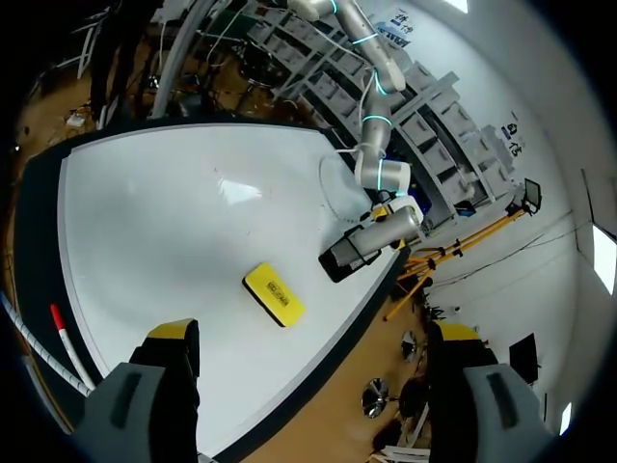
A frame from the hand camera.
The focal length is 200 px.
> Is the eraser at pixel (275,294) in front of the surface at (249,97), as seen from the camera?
Yes
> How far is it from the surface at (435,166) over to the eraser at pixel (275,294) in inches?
It comes to 72.3 in.
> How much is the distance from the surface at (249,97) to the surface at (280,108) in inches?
I get 19.8 in.
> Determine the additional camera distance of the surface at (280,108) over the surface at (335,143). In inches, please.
44.3 in.
